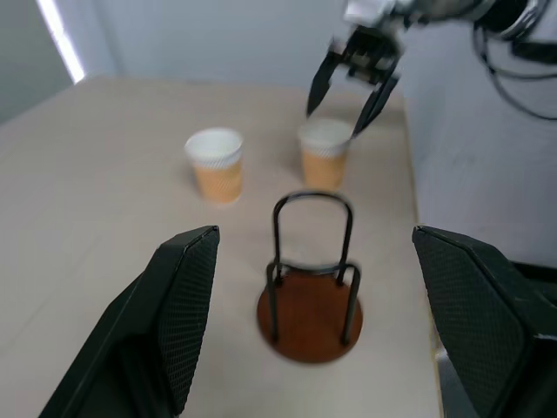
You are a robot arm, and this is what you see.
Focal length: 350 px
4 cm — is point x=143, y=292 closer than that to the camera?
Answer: No.
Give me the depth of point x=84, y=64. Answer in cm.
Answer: About 96.9 cm.
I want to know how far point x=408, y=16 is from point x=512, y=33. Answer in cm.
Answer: About 15.6 cm.
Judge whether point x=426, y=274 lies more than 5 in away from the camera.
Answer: No.
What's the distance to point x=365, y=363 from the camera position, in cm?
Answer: About 28.5 cm.
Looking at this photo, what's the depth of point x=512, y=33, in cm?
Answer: About 39.5 cm.
